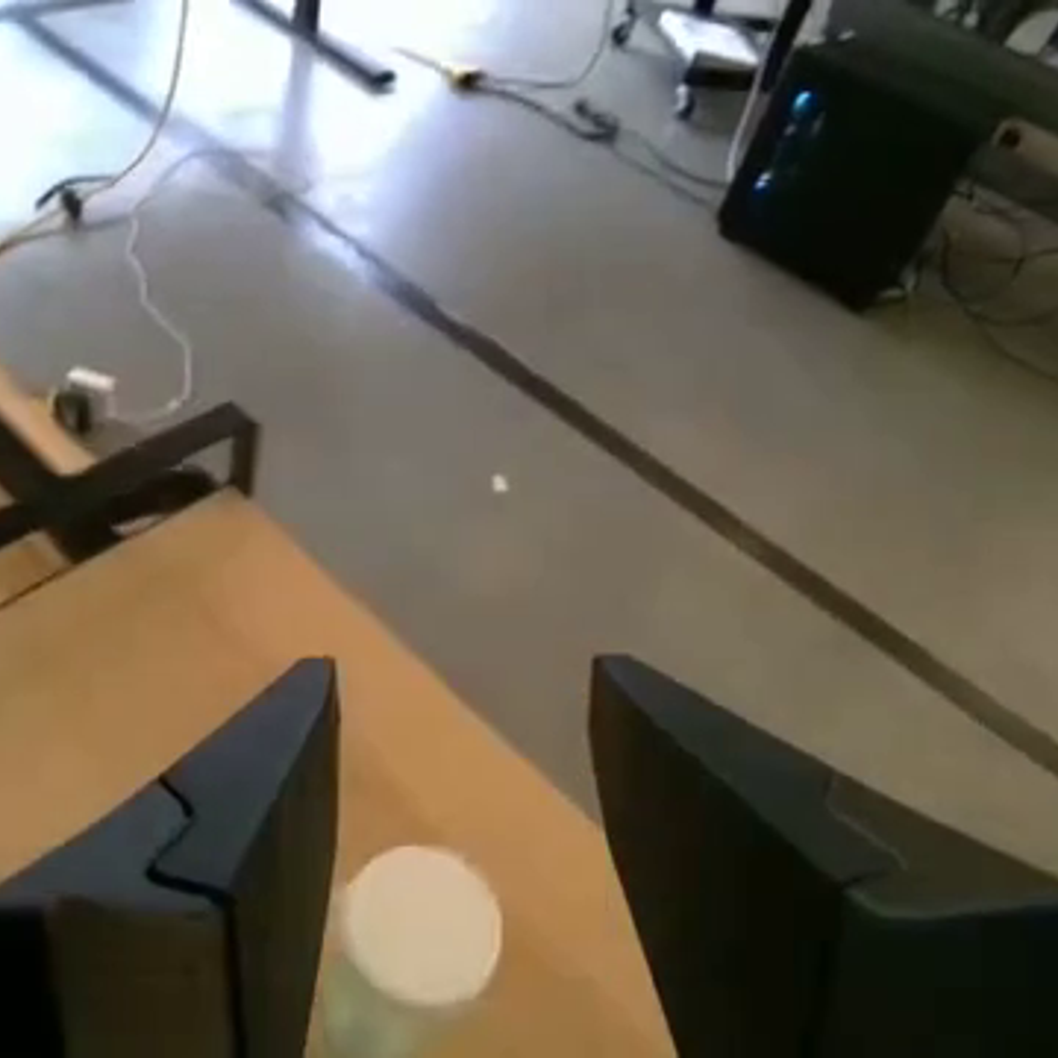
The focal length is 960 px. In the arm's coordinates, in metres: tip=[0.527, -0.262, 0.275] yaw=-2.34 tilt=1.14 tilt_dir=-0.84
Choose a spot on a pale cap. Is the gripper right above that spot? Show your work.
Pale cap: at (415, 918)
Going straight down, the gripper lands at: (396, 919)
Offset right in the picture: about 0.004 m
Offset up in the picture: about 0.001 m
Picture right, in the arm's axes = (cos(yaw), sin(yaw)) = (cos(-2.34), sin(-2.34)) = (-0.696, -0.718)
Picture up, in the arm's axes = (-sin(yaw), cos(yaw)) = (0.718, -0.696)
Move = offset right * picture right + offset up * picture up = 0.004 * (-0.696, -0.718) + 0.001 * (0.718, -0.696) = (-0.002, -0.004) m
Target = tip + move = (0.527, -0.262) + (-0.002, -0.004) = (0.525, -0.266) m
Distance to move = sqrt((-0.002)^2 + (-0.004)^2) = 0.004 m
Lined up (within 0.02 m)? 0.004 < 0.02, so yes
